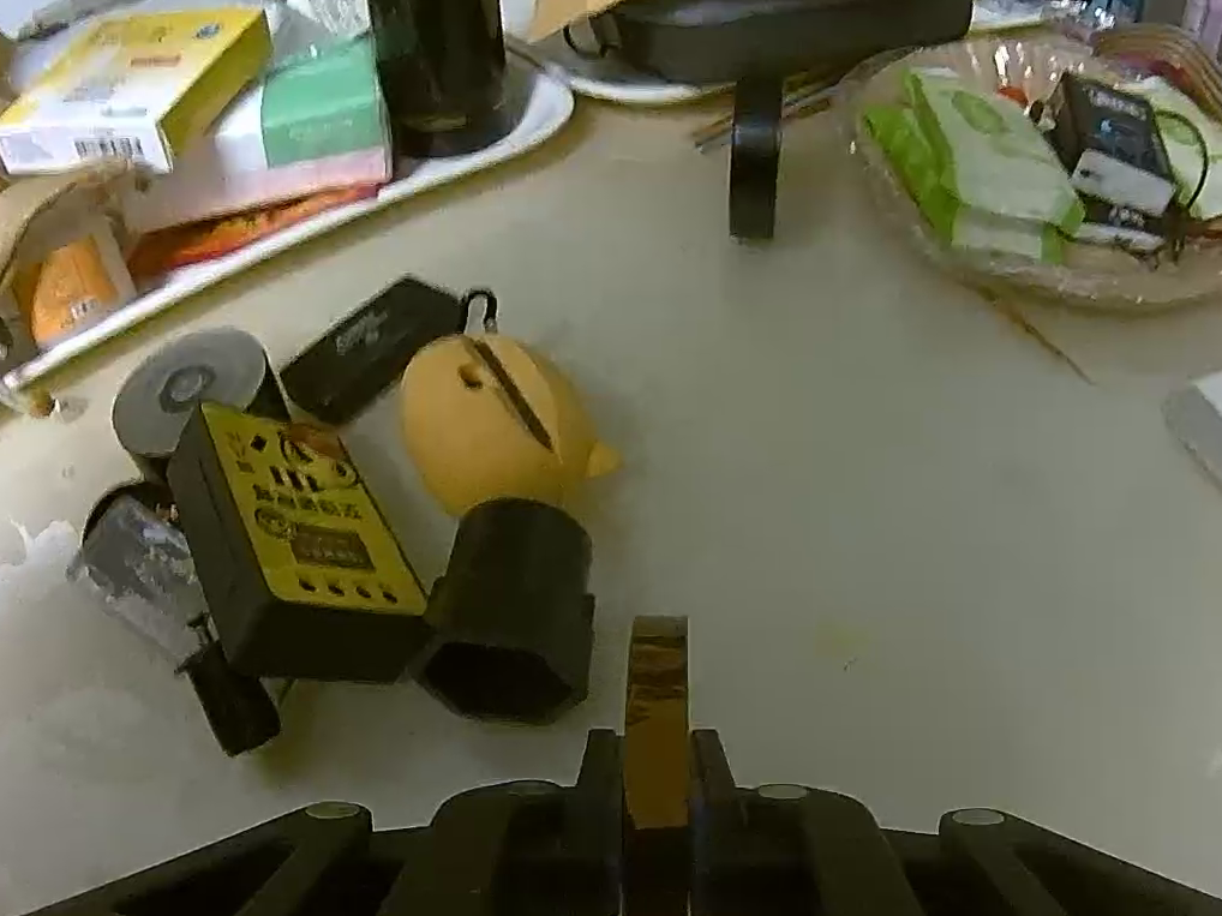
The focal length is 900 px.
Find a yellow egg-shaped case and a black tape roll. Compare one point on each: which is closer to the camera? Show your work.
Yellow egg-shaped case: at (503, 424), depth ≈ 25.0 cm
Black tape roll: at (755, 166), depth ≈ 31.6 cm
Compare the depths: 25.0 < 31.6
Answer: yellow egg-shaped case
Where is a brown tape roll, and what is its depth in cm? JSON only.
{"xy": [659, 688], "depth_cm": 12.0}
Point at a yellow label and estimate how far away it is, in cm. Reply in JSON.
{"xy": [299, 544], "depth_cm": 22.0}
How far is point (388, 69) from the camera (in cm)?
38.3
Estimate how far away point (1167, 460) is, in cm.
28.4
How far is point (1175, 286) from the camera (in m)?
0.326
